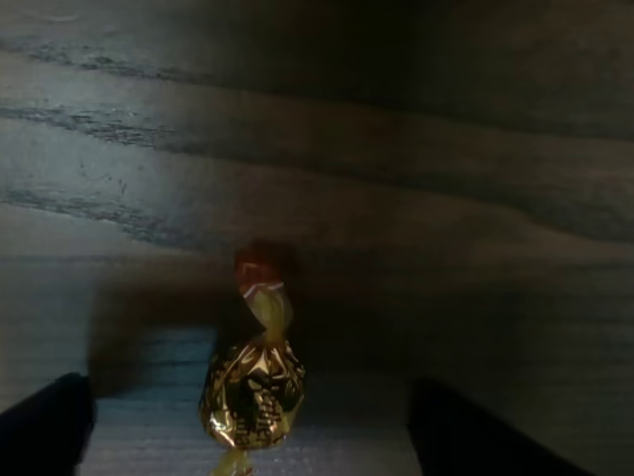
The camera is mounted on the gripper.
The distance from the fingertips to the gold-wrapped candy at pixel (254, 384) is 12 mm.
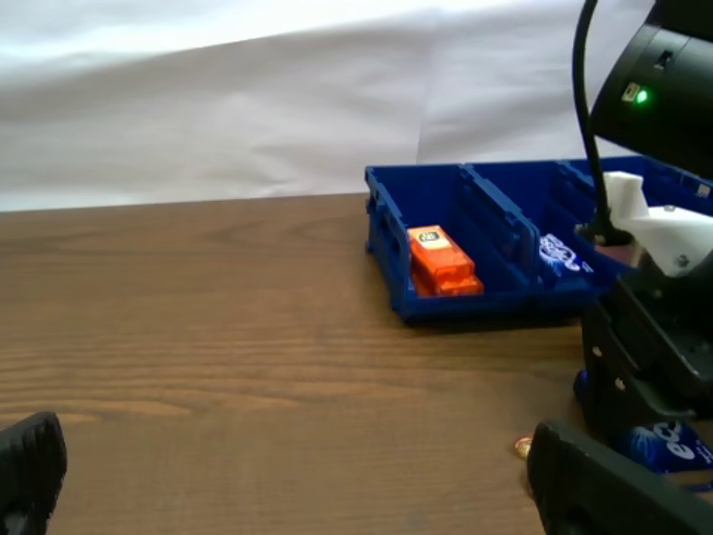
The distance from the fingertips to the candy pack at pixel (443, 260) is 329 mm.
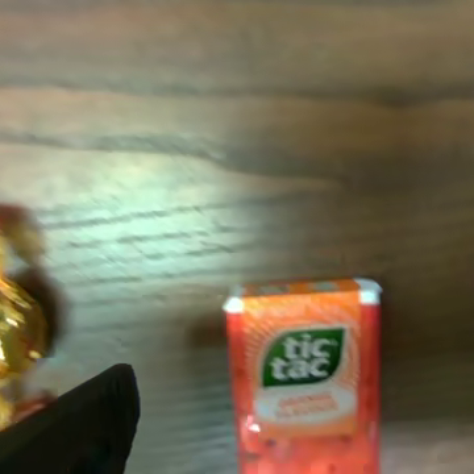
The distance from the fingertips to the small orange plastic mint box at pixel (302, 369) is 10 mm.
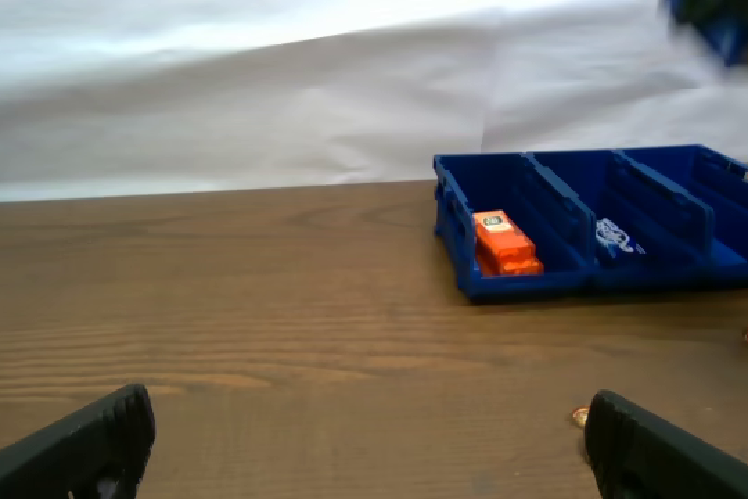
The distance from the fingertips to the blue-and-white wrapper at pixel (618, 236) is 418 mm.
